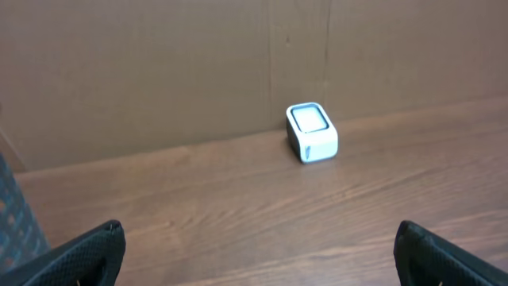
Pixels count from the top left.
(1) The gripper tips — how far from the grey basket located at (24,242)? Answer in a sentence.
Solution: From the fingertips, the distance to the grey basket comes to 32.2 centimeters.
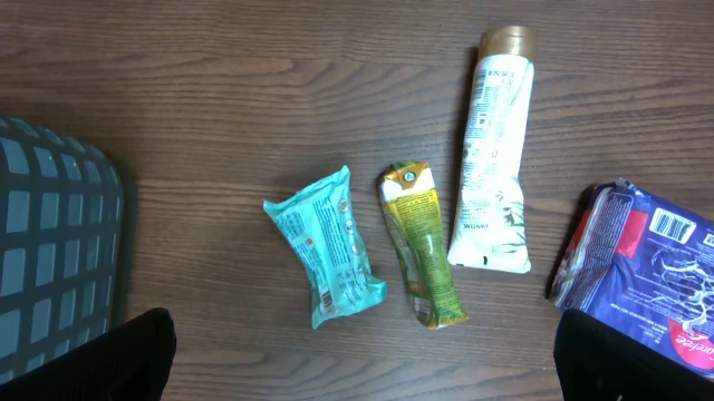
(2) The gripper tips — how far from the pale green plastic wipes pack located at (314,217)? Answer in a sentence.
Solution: From the fingertips, the distance to the pale green plastic wipes pack comes to 22.8 centimeters.
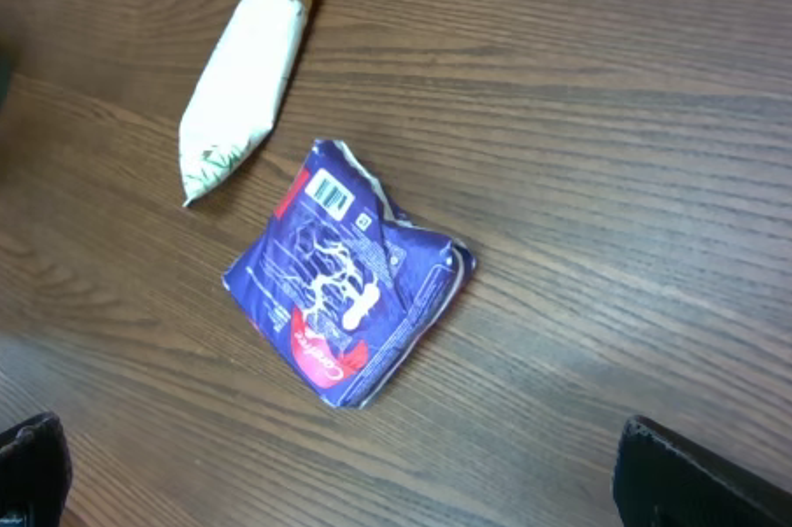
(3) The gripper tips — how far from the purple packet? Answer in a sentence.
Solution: From the fingertips, the distance to the purple packet comes to 24.7 centimeters.
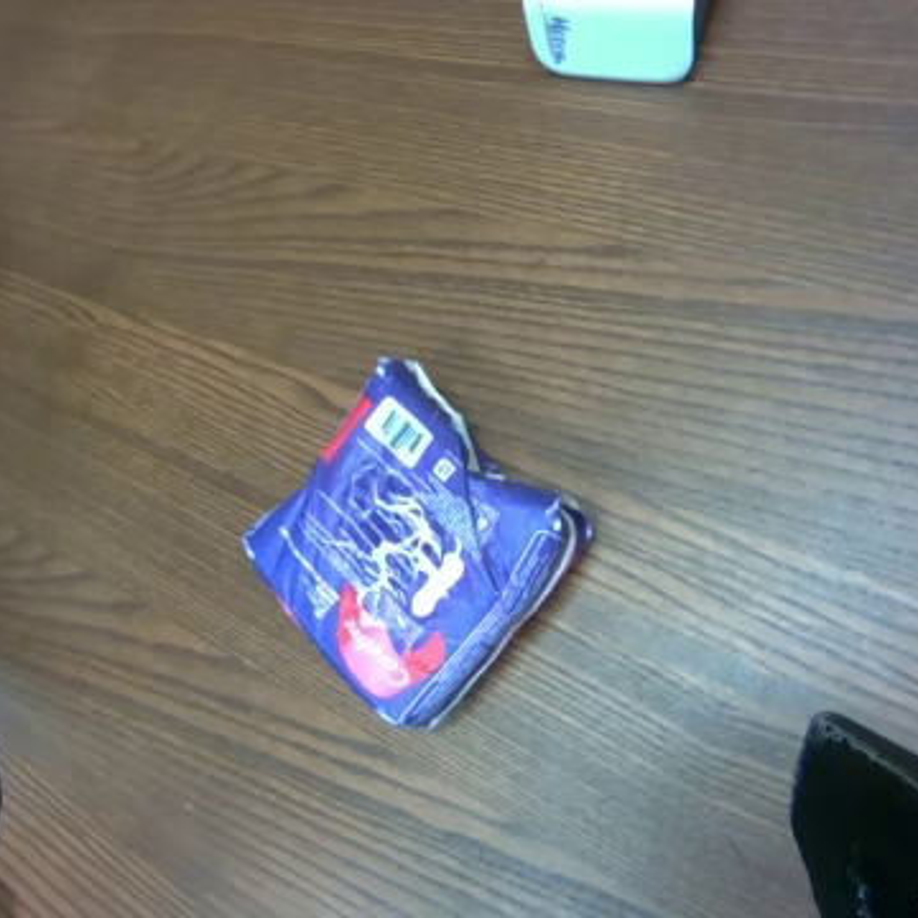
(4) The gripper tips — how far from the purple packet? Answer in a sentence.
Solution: From the fingertips, the distance to the purple packet comes to 27.1 centimeters.
